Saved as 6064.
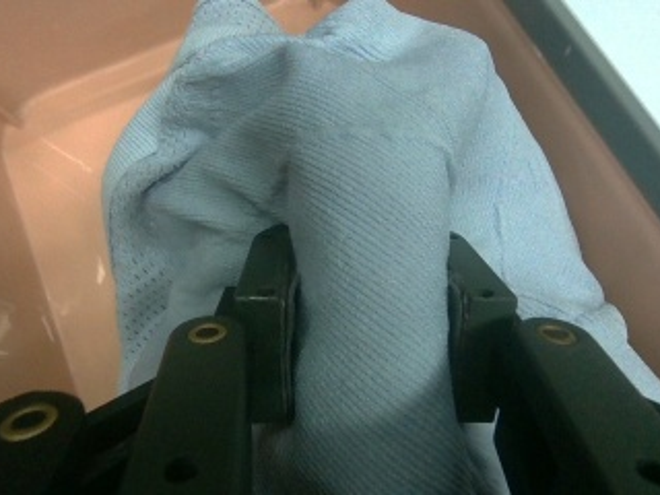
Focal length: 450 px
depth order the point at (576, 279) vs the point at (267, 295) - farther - The point at (576, 279)
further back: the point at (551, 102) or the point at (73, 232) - The point at (73, 232)
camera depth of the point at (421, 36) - 0.120m
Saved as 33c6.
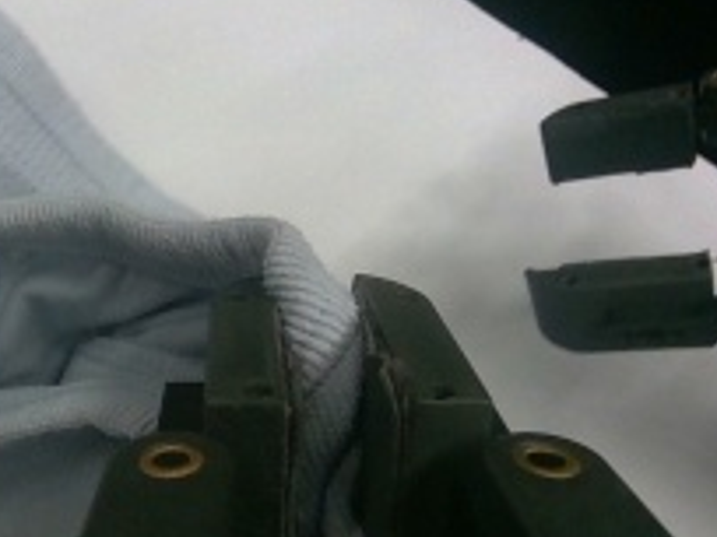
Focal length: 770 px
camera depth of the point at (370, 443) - 0.090m
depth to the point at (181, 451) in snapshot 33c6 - 0.071m
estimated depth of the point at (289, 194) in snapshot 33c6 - 0.290m
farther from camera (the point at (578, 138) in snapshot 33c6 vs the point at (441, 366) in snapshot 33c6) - The point at (578, 138) in snapshot 33c6
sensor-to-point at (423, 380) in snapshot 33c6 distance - 0.084m
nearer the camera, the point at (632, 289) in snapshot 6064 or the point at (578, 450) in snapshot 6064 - The point at (578, 450) in snapshot 6064
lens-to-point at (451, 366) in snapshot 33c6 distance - 0.088m
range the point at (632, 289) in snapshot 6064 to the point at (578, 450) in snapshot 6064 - 0.097m
